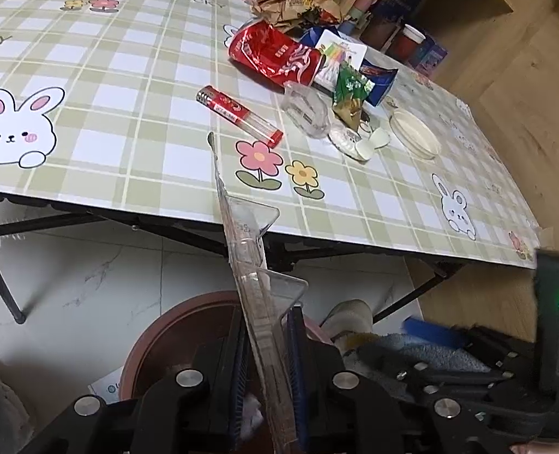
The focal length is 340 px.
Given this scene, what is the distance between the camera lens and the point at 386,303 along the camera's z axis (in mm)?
957

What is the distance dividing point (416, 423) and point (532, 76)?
1045 mm

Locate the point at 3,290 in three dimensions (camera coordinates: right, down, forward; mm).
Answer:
(-426, 99, 384)

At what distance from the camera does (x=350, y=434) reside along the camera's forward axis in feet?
0.21

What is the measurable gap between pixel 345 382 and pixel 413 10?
1.19m

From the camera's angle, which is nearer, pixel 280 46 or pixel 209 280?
pixel 280 46

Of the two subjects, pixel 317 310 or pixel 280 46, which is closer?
pixel 280 46

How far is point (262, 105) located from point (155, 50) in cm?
13.2

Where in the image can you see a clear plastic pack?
(254, 259)

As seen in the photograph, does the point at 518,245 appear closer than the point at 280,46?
No

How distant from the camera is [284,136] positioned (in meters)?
0.31

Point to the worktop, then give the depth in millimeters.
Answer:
(115, 47), 278 millimeters

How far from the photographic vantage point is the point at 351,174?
321 millimetres

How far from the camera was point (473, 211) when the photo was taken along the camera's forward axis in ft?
1.42

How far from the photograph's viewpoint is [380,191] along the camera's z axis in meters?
0.33

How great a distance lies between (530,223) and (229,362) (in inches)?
29.87

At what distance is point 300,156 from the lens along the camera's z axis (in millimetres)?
301

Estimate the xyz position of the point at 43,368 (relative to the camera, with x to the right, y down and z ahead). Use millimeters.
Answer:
(-436, 264, 471)

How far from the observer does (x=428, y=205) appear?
0.37 meters
